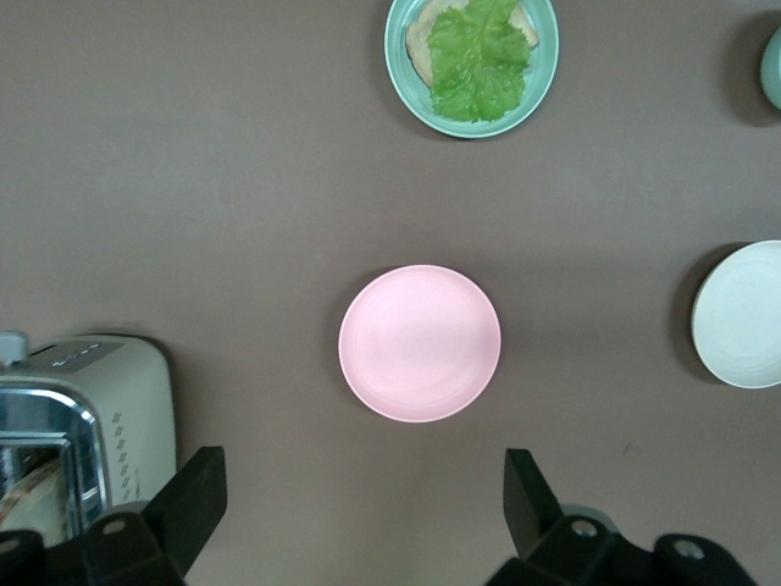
[request] Check whether the width of the pastel pink plate at <419, 336> is under 9 centimeters.
[reply] no
[request] How much is the distance from the pastel blue plate at <413, 92> to the pastel pink plate at <419, 336>?
[reply] The pastel blue plate at <413, 92> and the pastel pink plate at <419, 336> are 29 centimeters apart.
